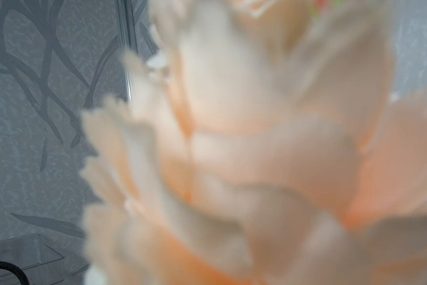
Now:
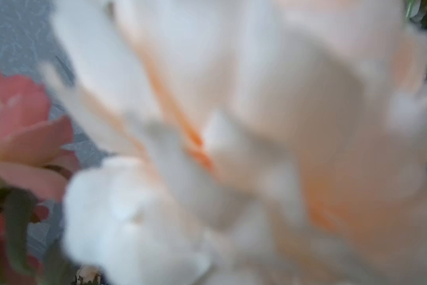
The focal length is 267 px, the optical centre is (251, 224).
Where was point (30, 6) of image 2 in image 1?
hidden
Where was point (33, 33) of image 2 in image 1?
[85, 191]
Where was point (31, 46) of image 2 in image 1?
[82, 200]
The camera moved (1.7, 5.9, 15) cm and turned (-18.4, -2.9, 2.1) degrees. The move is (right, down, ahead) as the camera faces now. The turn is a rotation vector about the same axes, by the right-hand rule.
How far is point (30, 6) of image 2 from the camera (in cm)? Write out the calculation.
In image 1: hidden, so can't triangulate
Estimated depth ~ 51.4 cm
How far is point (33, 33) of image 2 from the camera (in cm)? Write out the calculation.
In image 1: (85, 191)
Lens distortion: small, but non-square pixels can throw off triangulation
Estimated depth ~ 52.8 cm
